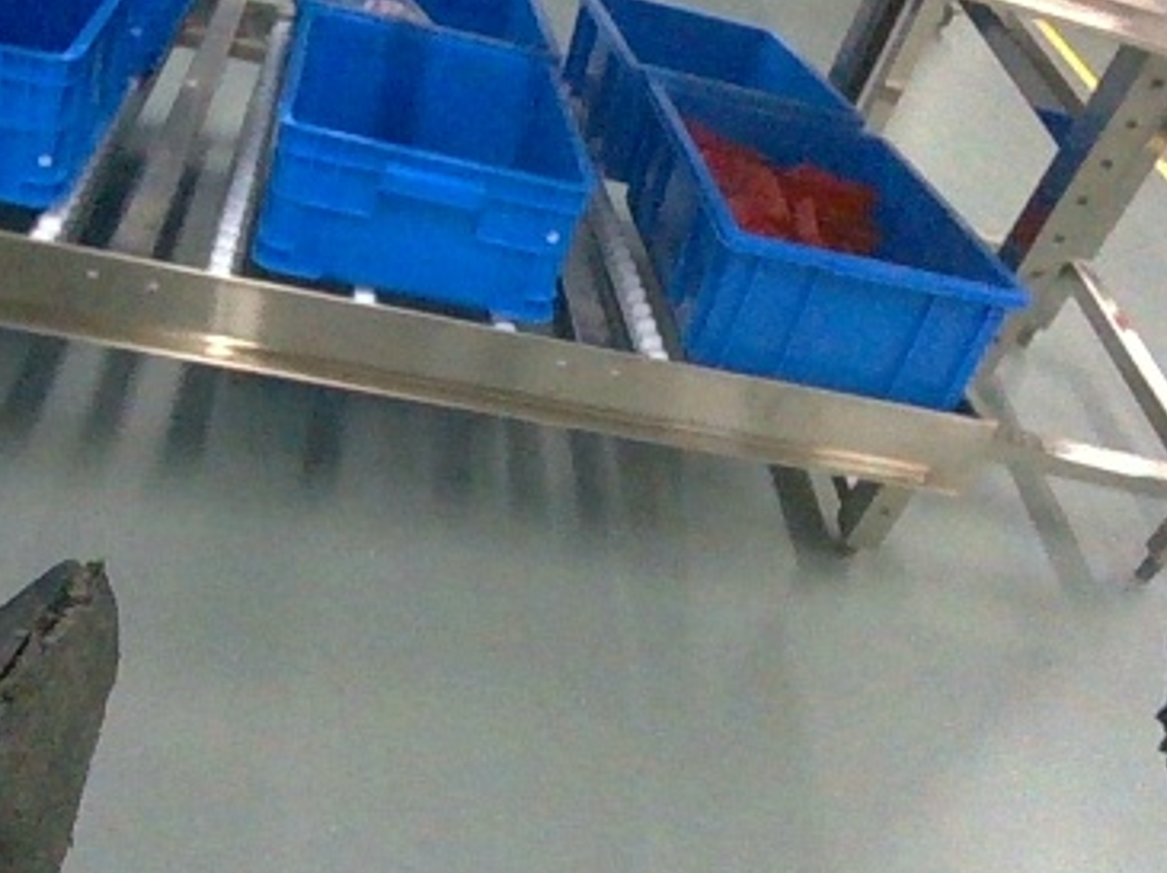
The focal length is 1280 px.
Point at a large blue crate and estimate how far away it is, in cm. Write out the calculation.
Position in the image: (426, 174)
Endpoints: (277, 136), (585, 196)
Apparent span = √((585 - 277)² + (196 - 136)²) = 314 px
Physical span ≈ 30.4 cm
Depth = focal length × physical span / apparent span = 1280 × 30.4 / 314 = 123.9 cm
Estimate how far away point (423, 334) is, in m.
1.303
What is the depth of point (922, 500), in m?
1.848
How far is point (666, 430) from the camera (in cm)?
139.4
